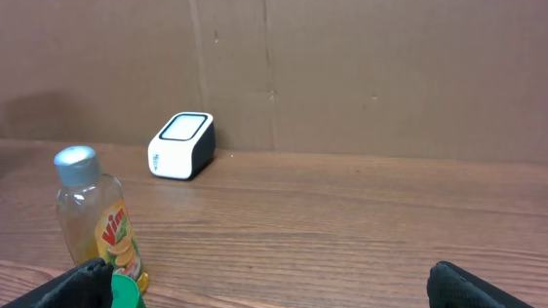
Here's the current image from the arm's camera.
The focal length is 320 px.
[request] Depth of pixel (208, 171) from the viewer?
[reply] about 591 mm
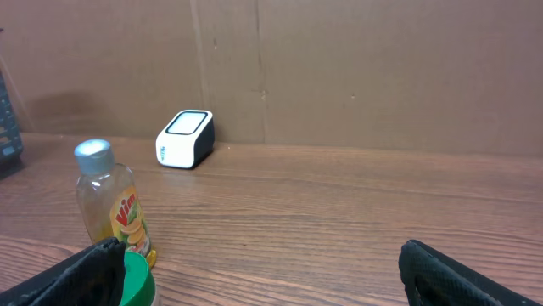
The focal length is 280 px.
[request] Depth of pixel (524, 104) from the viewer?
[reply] about 505 mm
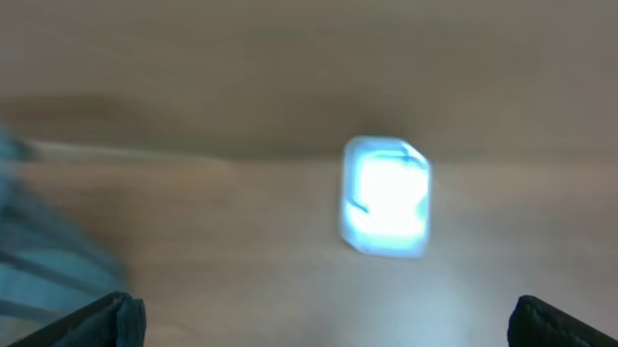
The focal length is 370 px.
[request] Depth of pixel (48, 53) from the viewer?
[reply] about 453 mm
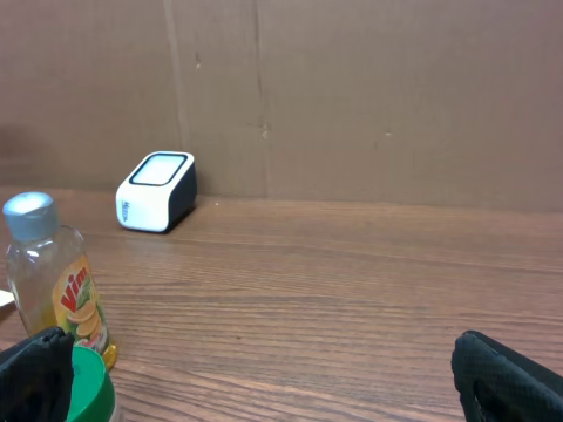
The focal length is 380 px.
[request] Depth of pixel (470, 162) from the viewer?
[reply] about 569 mm
